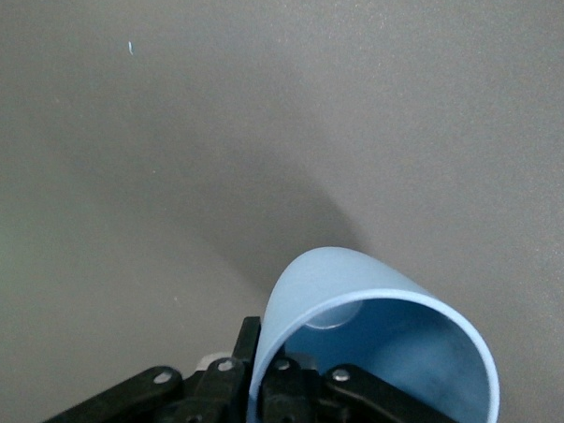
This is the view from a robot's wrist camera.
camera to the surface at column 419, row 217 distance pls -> The camera is 19.9 cm from the surface at column 419, row 217.
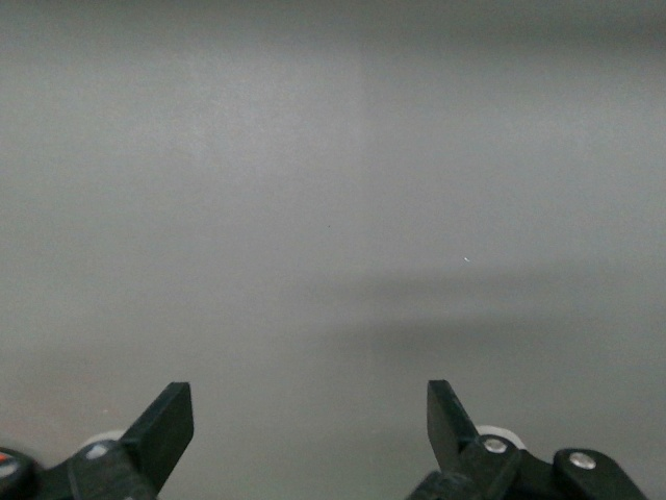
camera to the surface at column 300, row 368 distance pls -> The camera is 56.3 cm from the surface at column 300, row 368.
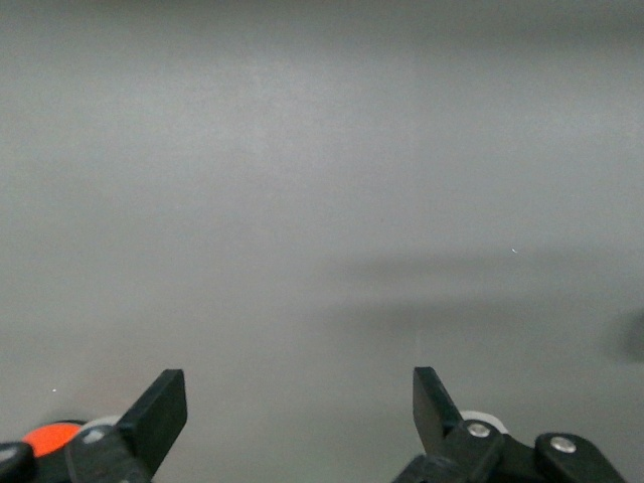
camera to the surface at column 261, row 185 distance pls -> The camera is 53.1 cm from the surface at column 261, row 185.
